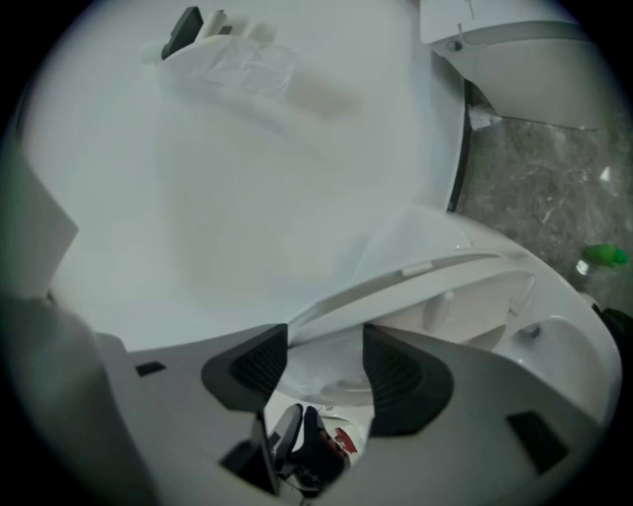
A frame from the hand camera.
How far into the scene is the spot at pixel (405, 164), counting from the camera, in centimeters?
42.6 cm
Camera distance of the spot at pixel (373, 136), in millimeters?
358 mm
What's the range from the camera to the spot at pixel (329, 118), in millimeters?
308 mm
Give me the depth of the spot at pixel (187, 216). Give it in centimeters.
30.8 cm
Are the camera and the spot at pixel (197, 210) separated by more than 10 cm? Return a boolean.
true
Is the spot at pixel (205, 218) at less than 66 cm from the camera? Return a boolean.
true
